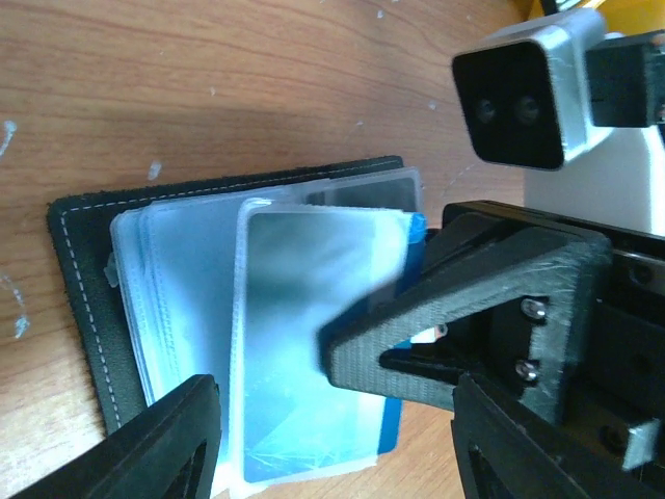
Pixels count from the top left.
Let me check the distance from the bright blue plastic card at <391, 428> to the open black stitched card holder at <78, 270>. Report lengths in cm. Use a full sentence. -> From the bright blue plastic card at <391, 428> to the open black stitched card holder at <78, 270> it is 10.8 cm.
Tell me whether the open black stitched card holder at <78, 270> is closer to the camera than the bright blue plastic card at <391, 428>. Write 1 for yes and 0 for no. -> 1
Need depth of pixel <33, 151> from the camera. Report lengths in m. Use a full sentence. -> The camera is separated from pixel <33, 151> by 0.101 m.
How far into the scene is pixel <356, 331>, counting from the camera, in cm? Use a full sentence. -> Measured from the camera, pixel <356, 331> is 11.7 cm away.
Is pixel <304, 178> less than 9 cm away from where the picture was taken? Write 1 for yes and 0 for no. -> 0
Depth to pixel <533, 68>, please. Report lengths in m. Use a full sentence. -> Pixel <533, 68> is at a depth of 0.115 m.
